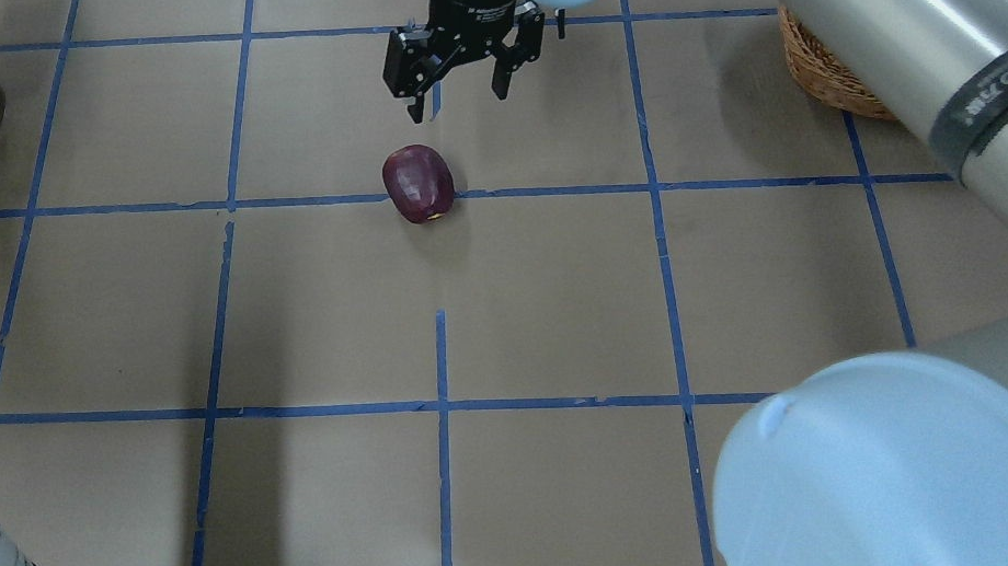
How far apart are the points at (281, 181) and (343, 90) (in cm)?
14.1
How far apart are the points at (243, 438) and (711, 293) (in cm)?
51.5
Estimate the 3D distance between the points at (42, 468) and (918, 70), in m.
0.82
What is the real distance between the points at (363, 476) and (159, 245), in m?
0.35
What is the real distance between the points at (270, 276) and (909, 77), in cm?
66.0
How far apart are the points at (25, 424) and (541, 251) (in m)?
0.58
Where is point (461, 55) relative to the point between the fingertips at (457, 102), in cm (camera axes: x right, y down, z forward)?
0.0, -3.1, -7.9
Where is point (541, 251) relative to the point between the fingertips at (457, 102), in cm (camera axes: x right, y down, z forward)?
9.8, 15.2, 9.4
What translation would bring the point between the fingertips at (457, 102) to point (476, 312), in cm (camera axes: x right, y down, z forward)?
2.4, 21.7, 7.3
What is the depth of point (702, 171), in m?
0.88
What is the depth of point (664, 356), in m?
0.80
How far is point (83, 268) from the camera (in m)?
0.87
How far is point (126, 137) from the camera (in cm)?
94.2
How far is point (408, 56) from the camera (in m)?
0.66
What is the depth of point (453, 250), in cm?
85.6
